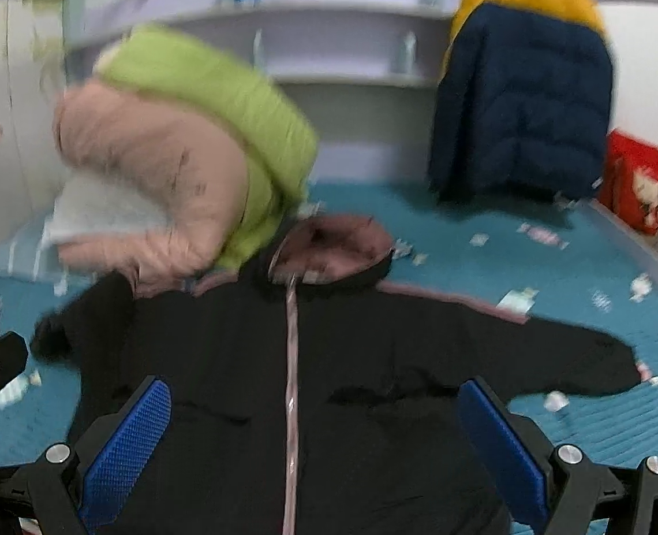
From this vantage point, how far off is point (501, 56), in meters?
0.713 meters
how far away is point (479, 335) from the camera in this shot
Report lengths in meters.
0.567 meters
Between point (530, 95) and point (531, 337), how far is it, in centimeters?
67.0 centimeters
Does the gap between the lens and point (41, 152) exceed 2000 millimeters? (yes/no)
no
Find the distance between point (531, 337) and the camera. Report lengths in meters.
0.561 meters
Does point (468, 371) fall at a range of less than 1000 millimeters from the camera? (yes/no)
yes
